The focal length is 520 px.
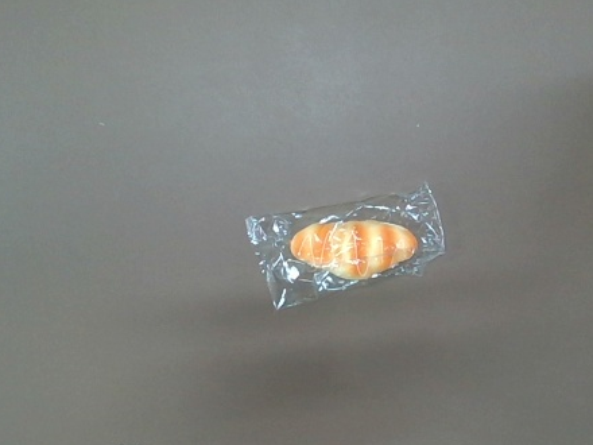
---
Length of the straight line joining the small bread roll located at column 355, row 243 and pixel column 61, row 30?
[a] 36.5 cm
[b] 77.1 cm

[a]

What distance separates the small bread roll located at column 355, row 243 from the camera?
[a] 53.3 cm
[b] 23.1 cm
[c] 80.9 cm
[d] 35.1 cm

[a]

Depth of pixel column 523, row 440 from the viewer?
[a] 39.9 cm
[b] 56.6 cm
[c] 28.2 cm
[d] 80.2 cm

[b]

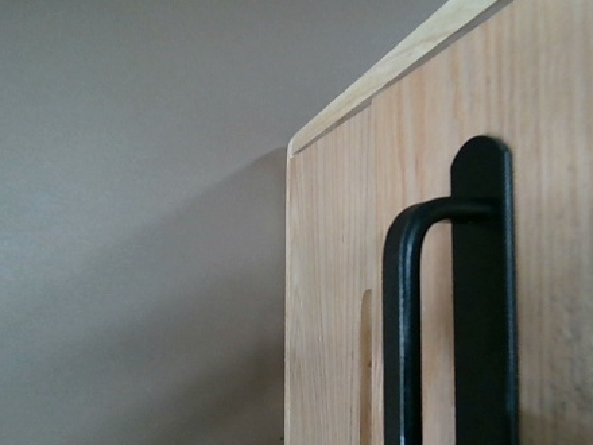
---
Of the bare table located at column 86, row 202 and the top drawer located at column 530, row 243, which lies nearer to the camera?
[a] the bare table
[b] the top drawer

[b]

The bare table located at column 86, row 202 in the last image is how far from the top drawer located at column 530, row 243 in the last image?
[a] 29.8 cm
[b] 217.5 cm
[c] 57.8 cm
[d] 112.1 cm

[a]

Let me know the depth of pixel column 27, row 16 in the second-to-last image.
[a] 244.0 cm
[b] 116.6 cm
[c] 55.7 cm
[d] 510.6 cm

[c]

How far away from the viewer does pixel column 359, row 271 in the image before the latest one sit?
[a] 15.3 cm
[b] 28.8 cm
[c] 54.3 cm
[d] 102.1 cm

[c]

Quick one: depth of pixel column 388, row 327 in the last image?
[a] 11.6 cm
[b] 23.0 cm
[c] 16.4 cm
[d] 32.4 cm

[c]

